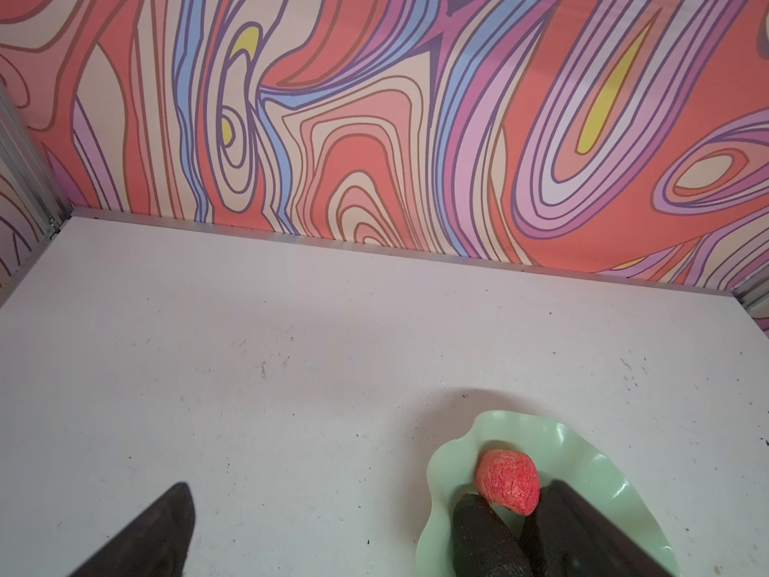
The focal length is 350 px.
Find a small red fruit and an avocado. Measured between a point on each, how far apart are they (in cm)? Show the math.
Small red fruit: pixel (508, 484), depth: about 30.8 cm
Avocado: pixel (491, 560), depth: about 27.9 cm
Gap across the image: about 5.0 cm
Depth gap = 30.8 - 27.9 = 2.9 cm
Straight-line distance = sqrt(gap across the image^2 + depth gap^2) = sqrt(5.0^2 + 2.9^2) = 5.8 cm
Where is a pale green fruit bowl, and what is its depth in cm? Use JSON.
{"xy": [564, 456], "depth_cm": 35.3}
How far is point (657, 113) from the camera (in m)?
0.448
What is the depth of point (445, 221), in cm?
56.1
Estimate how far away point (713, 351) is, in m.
0.542
